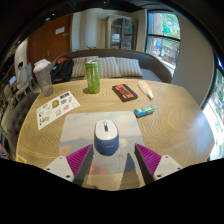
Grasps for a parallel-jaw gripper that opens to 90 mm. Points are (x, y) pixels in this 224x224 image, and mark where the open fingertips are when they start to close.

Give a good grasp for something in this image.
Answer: [[91, 136], [122, 138]]

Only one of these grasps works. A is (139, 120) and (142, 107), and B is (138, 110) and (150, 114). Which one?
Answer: A

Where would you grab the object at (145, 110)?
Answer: [[138, 106], [151, 118]]

